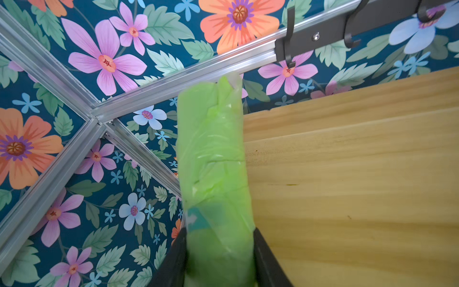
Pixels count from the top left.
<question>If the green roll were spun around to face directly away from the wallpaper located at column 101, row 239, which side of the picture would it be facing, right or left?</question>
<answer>right</answer>
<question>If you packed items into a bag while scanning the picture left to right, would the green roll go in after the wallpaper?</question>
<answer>yes</answer>
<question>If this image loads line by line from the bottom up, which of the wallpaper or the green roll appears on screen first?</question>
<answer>the wallpaper</answer>
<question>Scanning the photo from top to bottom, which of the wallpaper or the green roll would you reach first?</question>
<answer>the green roll</answer>
